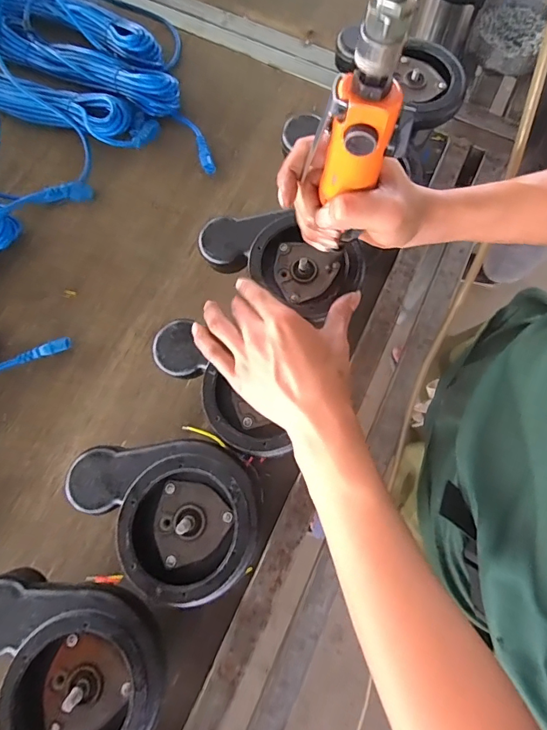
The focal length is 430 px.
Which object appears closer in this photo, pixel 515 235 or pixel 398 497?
pixel 515 235

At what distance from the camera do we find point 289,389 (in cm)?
34.5

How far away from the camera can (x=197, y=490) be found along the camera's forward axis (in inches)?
16.34

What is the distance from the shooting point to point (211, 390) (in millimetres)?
406

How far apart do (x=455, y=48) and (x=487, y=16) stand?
11.9 centimetres

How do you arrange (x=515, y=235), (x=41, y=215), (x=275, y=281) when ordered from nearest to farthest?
(x=515, y=235)
(x=275, y=281)
(x=41, y=215)

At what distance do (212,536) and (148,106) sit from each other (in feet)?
2.032

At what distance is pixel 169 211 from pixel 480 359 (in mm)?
479

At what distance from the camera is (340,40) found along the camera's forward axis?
0.461 m

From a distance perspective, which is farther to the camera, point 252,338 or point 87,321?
point 87,321

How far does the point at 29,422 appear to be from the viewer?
0.608m

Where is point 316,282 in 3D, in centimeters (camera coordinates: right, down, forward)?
(4.5, -8.7, 42.9)

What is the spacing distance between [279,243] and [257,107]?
0.370 m

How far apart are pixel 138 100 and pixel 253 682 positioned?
1.355 m

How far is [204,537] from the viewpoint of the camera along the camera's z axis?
0.407 meters

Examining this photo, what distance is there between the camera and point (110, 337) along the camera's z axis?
62.2 cm

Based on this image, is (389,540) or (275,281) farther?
(275,281)

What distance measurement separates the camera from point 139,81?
620mm

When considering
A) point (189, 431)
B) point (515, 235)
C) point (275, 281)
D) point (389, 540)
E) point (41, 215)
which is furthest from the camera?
point (41, 215)

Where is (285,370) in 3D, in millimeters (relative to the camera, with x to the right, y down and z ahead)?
(11, 1, 345)

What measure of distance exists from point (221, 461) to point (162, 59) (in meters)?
0.672

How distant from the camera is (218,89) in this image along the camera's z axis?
668mm

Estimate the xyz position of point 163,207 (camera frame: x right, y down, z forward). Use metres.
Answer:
(-0.167, -0.244, 0.641)
